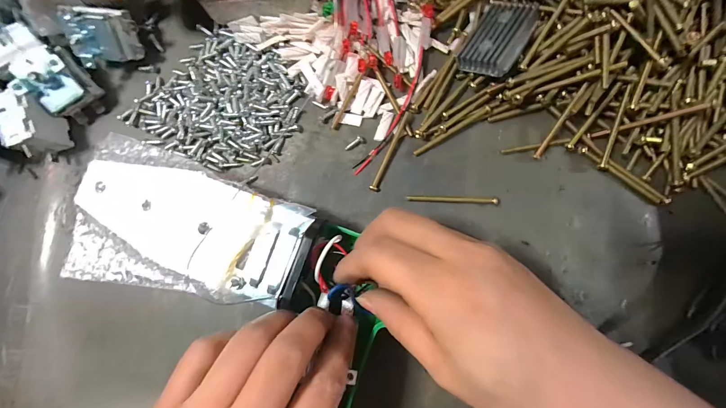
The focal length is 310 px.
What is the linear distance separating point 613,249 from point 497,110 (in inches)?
4.54

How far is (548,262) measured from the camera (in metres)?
0.198

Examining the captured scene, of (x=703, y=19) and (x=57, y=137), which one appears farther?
(x=57, y=137)

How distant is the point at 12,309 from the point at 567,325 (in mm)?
339

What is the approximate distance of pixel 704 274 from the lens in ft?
0.612

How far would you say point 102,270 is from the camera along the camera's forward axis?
205mm

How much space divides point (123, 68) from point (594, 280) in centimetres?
36.2

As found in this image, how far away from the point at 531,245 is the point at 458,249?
0.098 metres

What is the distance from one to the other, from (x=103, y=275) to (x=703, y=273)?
37.5 cm

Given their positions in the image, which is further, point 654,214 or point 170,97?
point 170,97

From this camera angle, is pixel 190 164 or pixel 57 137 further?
pixel 57 137

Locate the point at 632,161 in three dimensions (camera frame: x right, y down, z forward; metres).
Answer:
(0.173, -0.027, 0.200)

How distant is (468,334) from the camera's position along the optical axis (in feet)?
0.381

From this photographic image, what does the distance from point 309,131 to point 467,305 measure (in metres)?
0.156

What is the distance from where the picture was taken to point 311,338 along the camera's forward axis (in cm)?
14.3

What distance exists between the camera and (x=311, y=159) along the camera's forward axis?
0.724 ft

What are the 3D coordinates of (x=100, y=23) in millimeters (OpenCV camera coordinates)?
(-173, -119, 206)

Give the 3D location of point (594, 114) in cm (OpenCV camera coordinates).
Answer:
(14.4, -5.5, 19.4)

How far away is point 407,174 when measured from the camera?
0.211m

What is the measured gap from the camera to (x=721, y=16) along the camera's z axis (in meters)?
0.175

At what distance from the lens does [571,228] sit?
0.654 feet
